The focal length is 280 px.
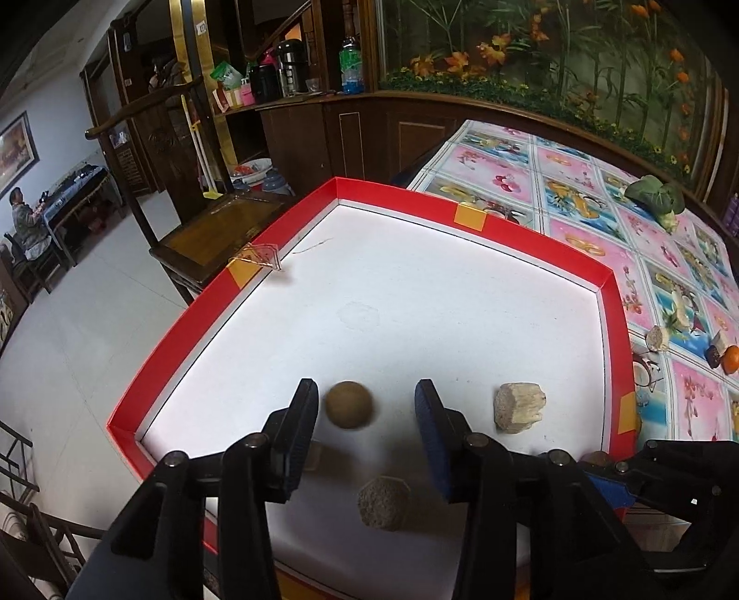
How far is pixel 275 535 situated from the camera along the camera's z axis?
0.319 feet

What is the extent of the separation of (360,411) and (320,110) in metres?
1.421

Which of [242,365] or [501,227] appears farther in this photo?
[501,227]

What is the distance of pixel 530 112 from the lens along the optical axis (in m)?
0.883

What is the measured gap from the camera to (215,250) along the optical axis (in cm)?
72.0

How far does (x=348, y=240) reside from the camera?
0.222m

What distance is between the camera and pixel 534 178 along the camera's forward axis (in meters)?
0.339

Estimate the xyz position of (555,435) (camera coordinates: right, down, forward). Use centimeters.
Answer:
(10.5, 6.8, 12.2)

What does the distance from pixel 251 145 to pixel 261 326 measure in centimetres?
205.9

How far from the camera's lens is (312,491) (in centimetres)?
11.2

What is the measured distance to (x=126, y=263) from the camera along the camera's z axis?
165.0cm

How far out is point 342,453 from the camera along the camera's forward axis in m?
0.123

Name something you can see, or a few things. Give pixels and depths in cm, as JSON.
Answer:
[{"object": "brown ball", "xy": [349, 405], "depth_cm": 12.5}, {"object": "white tray", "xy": [463, 313], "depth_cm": 17.6}]

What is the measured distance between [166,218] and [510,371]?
9.315 feet

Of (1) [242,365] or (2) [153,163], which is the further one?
(2) [153,163]

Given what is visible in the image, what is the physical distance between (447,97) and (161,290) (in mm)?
1839

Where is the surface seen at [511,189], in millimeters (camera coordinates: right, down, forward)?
(186, -158, 308)

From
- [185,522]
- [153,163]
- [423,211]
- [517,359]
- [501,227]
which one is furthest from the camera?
[153,163]
